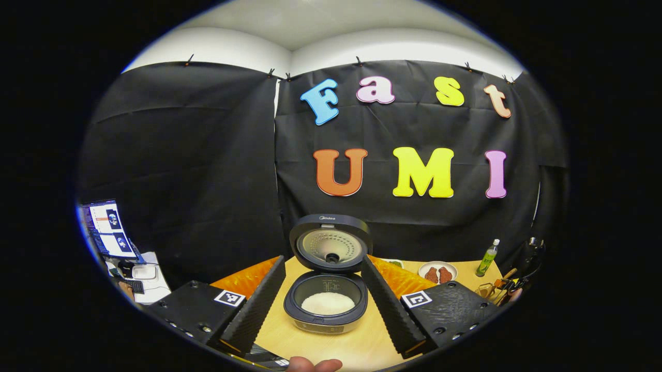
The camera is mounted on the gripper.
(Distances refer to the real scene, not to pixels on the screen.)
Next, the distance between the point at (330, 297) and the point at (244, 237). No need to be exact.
~67 cm
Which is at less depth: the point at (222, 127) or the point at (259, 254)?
the point at (222, 127)
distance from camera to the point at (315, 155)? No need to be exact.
~95 cm
